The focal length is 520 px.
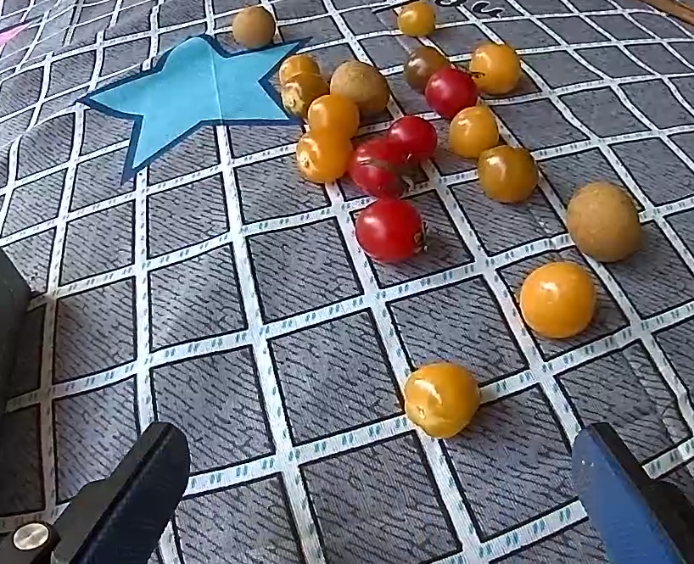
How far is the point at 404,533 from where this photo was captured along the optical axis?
124mm

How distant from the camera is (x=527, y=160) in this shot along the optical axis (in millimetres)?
179

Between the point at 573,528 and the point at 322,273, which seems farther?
the point at 322,273

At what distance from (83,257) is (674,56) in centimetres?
34.3

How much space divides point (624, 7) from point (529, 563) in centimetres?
36.1

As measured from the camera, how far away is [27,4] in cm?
42.3

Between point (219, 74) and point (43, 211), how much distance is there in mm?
120

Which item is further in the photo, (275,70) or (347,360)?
(275,70)

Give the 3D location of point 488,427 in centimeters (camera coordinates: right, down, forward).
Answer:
(4.0, 4.1, 14.0)

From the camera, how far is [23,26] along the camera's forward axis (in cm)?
38.6

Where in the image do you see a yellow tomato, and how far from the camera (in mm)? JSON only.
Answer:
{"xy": [441, 398], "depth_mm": 131}

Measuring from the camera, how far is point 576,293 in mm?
143

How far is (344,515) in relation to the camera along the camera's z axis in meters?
0.129

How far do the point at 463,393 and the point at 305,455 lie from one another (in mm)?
47

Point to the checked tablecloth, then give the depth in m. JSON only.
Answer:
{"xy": [289, 551], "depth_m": 0.124}

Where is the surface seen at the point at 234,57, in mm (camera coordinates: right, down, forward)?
(-66, -129, 277)

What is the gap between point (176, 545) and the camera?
126mm

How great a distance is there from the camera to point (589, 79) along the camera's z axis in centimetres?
23.8

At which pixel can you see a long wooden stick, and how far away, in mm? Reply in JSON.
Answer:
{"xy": [655, 1], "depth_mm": 301}
